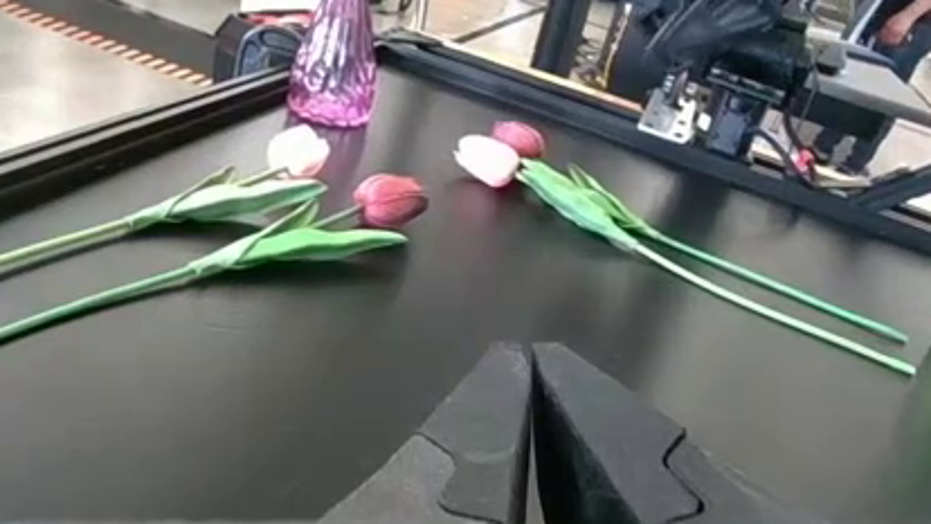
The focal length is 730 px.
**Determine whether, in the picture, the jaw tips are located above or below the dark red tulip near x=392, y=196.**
below

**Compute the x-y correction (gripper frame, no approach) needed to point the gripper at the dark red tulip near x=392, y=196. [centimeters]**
5.5 cm left; 6.6 cm down

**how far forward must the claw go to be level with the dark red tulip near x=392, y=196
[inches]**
12.8 in

